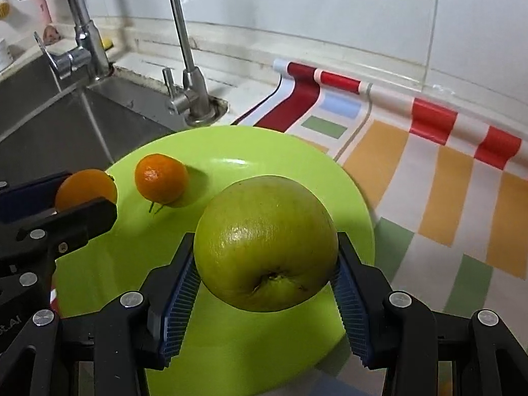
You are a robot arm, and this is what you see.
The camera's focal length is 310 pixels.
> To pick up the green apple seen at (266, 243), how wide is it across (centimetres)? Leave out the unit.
4.5
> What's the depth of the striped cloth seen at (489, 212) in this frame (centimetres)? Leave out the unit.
20.0
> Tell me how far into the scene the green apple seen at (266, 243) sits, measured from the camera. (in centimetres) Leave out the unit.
8.3
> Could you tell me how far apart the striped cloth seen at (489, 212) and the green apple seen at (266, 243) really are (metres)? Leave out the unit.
0.214
